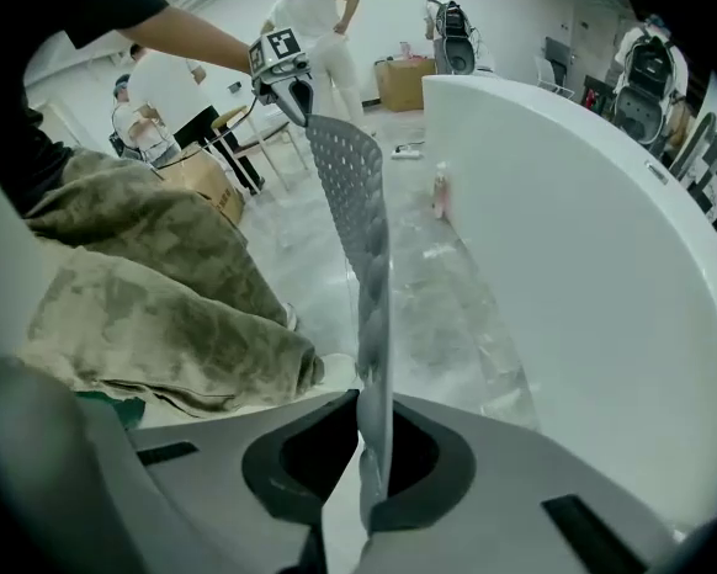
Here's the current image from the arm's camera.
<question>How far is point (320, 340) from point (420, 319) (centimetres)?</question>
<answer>38.3 cm.</answer>
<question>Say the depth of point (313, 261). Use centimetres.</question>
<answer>89.2 cm.</answer>
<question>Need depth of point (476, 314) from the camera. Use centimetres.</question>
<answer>58.9 cm.</answer>
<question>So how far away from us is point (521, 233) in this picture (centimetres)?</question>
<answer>38.1 cm.</answer>
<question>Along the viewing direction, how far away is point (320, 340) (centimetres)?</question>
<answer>69.1 cm.</answer>
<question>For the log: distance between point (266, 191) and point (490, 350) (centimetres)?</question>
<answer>186.3 cm.</answer>
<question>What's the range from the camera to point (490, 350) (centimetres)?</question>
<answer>51.9 cm.</answer>
